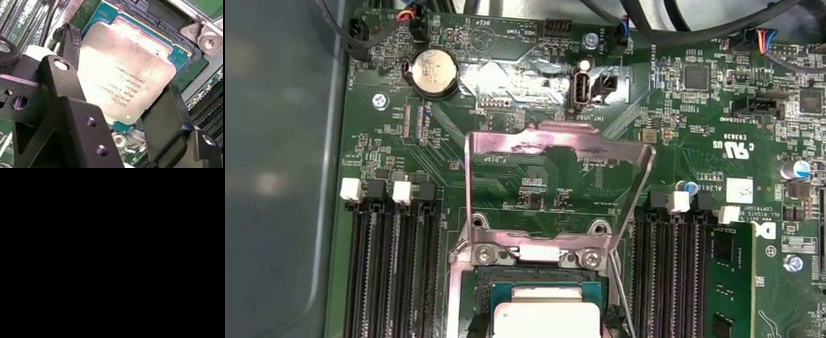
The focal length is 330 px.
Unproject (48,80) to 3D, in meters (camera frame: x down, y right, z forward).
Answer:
(-0.001, -0.021, 0.106)

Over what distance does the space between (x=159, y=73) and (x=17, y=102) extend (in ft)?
0.229

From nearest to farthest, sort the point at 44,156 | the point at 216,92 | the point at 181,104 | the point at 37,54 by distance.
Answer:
the point at 44,156, the point at 37,54, the point at 181,104, the point at 216,92

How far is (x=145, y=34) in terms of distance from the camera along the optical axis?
0.150 meters

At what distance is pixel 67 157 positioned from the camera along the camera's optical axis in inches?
3.09

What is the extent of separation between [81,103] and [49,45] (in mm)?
73

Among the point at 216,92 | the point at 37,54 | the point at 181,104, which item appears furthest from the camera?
the point at 216,92

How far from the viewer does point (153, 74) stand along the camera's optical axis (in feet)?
0.500

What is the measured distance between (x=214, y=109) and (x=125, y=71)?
0.182 ft

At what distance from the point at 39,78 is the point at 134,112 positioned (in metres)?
0.064

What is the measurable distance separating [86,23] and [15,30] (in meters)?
0.034

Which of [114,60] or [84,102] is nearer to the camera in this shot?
[84,102]

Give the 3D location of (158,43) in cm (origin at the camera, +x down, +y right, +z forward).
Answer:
(-1.8, 2.1, 15.2)

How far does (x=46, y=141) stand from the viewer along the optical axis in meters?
0.091

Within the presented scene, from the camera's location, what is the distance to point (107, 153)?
8.0 cm

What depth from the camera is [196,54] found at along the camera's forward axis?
0.515 ft

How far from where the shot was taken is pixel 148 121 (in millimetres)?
161

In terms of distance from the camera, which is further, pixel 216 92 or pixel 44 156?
pixel 216 92

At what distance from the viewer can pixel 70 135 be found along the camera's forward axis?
8.0 centimetres

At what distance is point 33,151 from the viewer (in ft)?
0.319

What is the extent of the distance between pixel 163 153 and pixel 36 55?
0.066 meters

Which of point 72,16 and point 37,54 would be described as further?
point 72,16

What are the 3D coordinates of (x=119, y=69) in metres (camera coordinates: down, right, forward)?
(-0.006, 0.003, 0.151)
